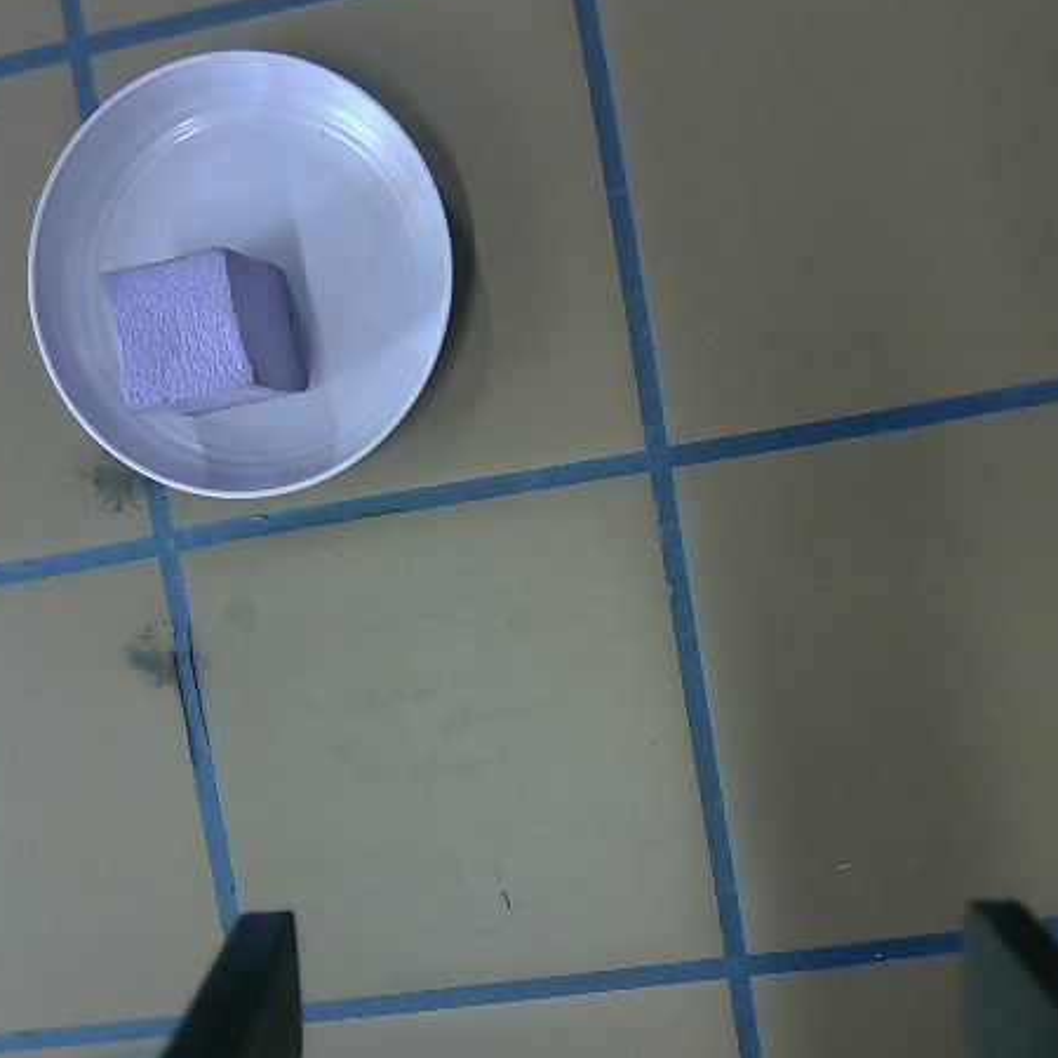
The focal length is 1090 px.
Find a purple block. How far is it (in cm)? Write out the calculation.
Pixel: (205, 320)
Endpoints: (118, 347), (291, 314)
Size in pixels = sqrt((291 - 118)**2 + (347 - 314)**2) = 176 px
Actual size ~ 7.7 cm
Depth = focal length * actual size / size in pixels = 1090 * 7.7 / 176 = 47.7 cm
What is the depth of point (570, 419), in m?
0.50
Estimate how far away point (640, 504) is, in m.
0.49
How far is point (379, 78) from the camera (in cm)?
49.7
